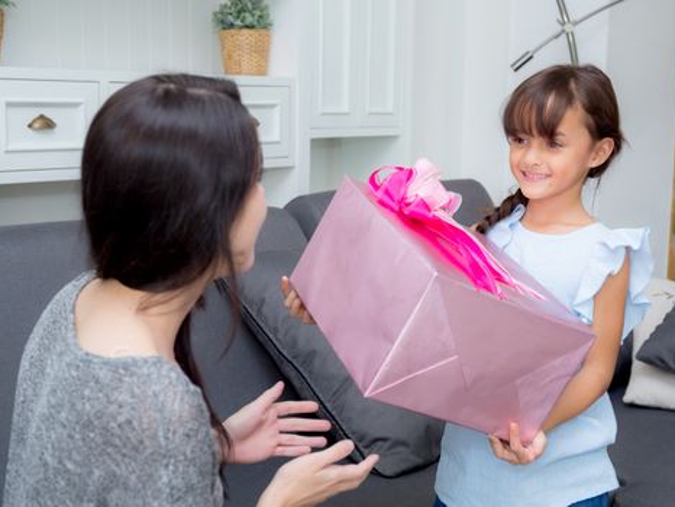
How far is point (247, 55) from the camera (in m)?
2.232
